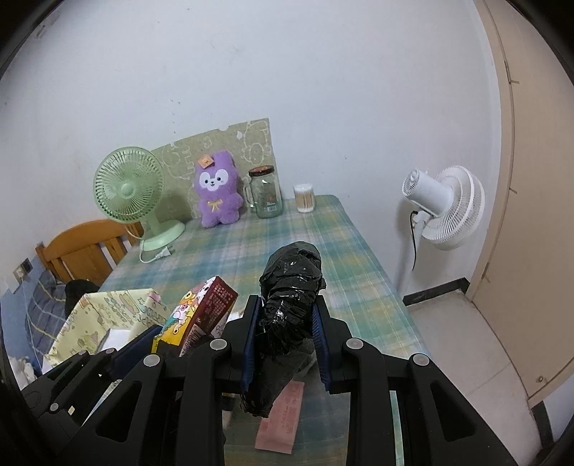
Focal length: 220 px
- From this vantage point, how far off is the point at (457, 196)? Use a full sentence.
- In camera coordinates, the point at (457, 196) has a depth of 19.8 in.
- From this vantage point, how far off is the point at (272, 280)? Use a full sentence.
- In camera coordinates, the point at (272, 280) has a depth of 4.6 in.
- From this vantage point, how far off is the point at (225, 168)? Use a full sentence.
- In camera coordinates, the point at (225, 168) has a depth of 24.1 in.
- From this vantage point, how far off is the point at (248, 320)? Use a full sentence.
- In camera coordinates, the point at (248, 320) has a depth of 3.8 in.
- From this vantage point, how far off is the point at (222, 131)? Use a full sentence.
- In camera coordinates, the point at (222, 131) has a depth of 23.6 in.
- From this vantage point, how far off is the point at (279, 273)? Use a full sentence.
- In camera coordinates, the point at (279, 273) has a depth of 4.5 in.
